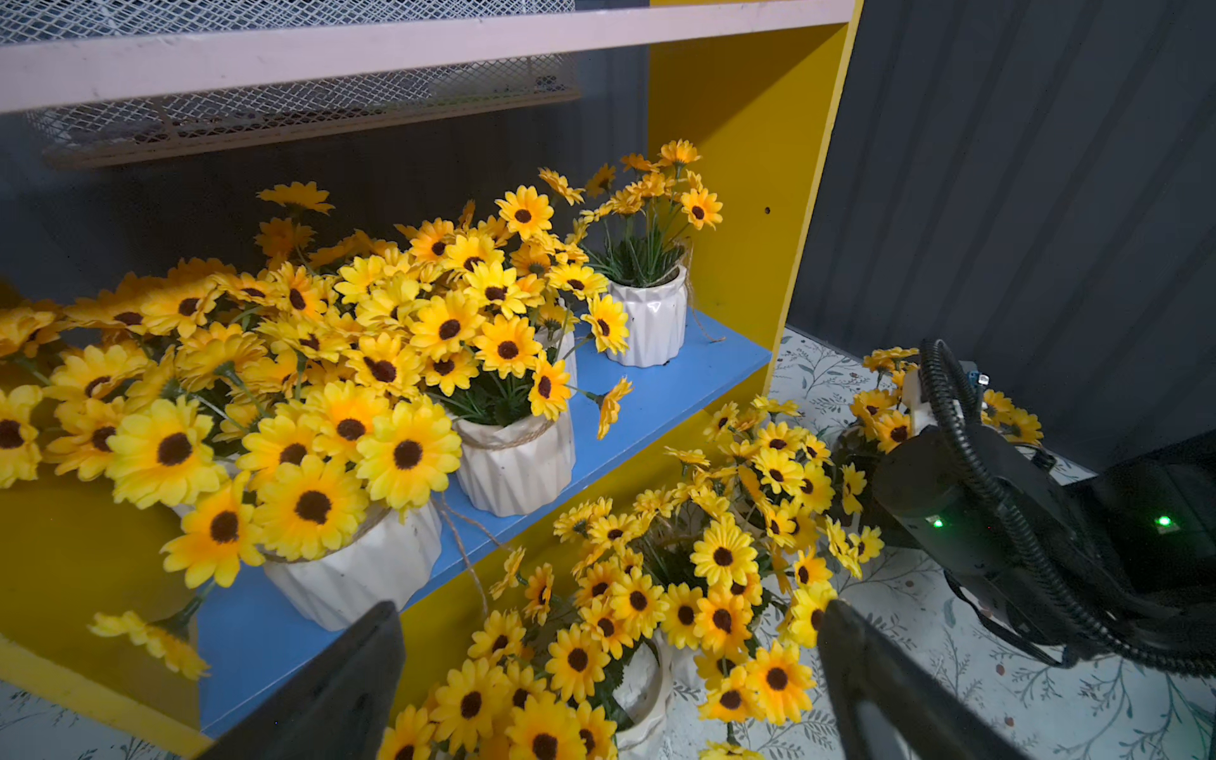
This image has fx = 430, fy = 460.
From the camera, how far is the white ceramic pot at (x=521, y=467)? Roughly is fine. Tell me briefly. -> It's roughly 11 in from the lens.
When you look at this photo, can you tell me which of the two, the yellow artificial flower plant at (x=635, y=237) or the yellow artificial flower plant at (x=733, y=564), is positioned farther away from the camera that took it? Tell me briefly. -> Probably the yellow artificial flower plant at (x=635, y=237).
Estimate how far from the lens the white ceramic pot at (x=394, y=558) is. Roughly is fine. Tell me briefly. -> The white ceramic pot at (x=394, y=558) sits about 10 in away.
